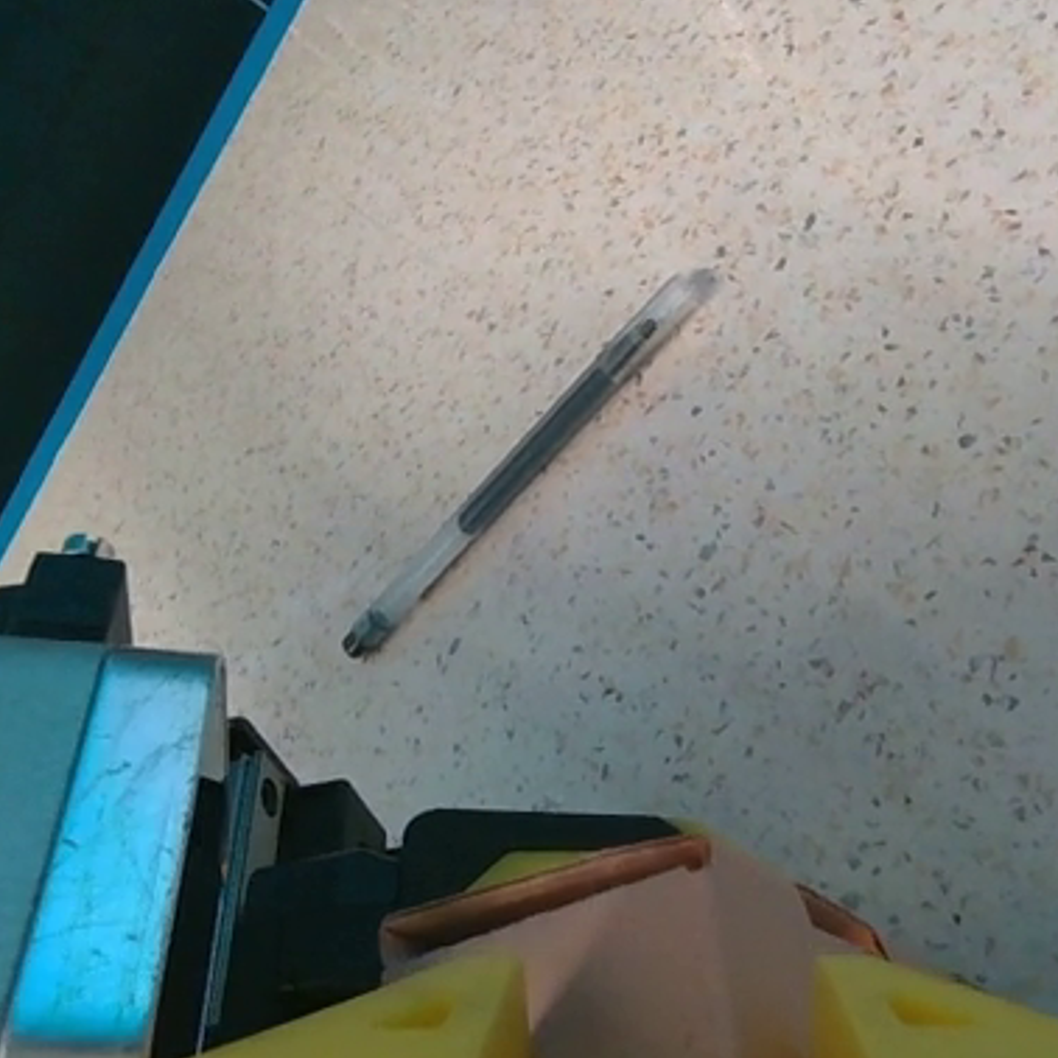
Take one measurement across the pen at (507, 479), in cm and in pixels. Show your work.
Real size ≈ 14.6 cm
Opposite edges: (348, 650), (704, 270)
Size in pixels = √((704 − 348)² + (650 − 270)²) = 521 px
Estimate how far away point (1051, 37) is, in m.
0.231
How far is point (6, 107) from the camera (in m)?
0.578
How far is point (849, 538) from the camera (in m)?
0.222
